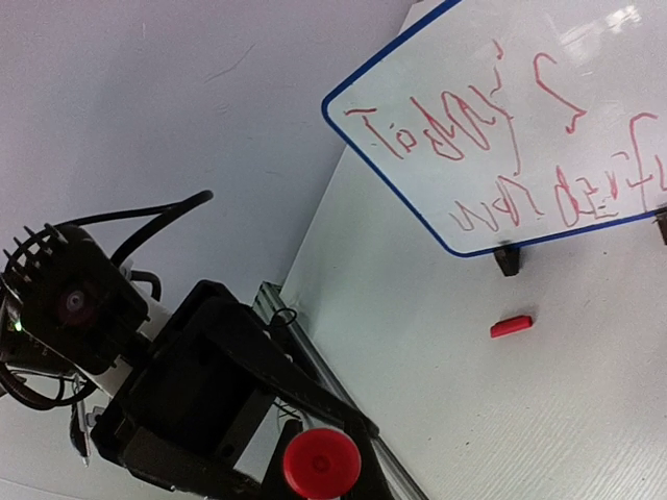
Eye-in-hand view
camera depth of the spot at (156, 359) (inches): 5.5
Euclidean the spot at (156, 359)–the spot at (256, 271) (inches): 24.0
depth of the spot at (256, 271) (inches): 29.3
